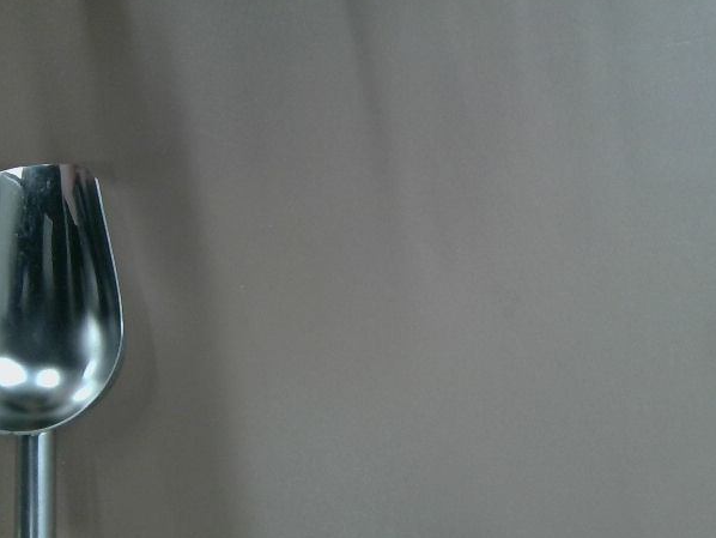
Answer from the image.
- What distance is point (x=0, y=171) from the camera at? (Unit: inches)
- 12.1 in.
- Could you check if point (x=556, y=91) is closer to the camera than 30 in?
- Yes.
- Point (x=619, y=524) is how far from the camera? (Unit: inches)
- 13.8 in.
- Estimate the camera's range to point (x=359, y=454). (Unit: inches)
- 13.5 in.
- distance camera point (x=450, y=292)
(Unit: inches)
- 13.5 in.
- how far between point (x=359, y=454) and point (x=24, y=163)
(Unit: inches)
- 10.4 in.
